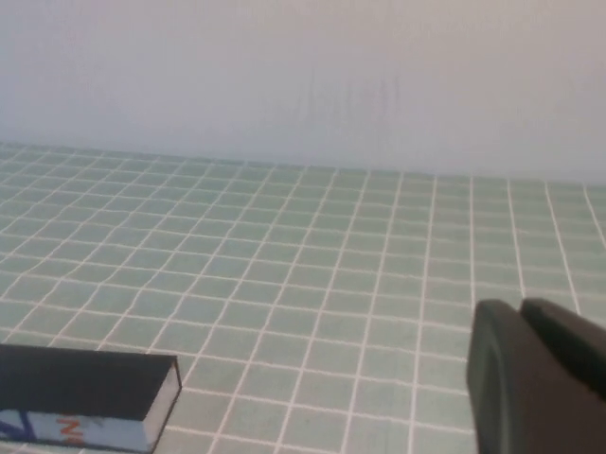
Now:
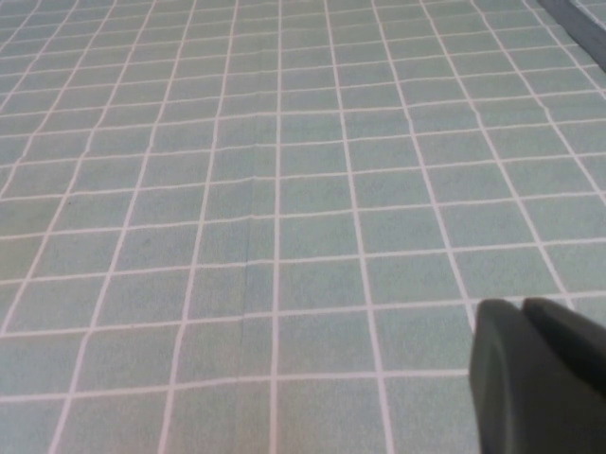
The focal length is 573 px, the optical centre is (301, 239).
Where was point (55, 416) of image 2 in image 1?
out of view
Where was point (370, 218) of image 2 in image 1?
hidden
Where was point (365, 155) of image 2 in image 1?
hidden
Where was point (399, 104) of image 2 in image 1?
hidden
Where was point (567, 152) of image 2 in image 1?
out of view
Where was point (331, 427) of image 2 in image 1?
out of view
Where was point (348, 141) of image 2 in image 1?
hidden
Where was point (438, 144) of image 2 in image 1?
hidden
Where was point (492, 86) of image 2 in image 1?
out of view
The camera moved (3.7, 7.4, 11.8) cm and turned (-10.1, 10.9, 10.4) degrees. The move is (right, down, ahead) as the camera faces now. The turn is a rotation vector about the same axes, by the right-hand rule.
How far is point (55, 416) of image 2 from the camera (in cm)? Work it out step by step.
Same point in image 1: out of view, so can't triangulate
Estimated depth ~ 29.3 cm
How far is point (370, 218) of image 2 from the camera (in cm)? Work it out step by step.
Same point in image 1: hidden, so can't triangulate
Estimated depth ~ 40.1 cm
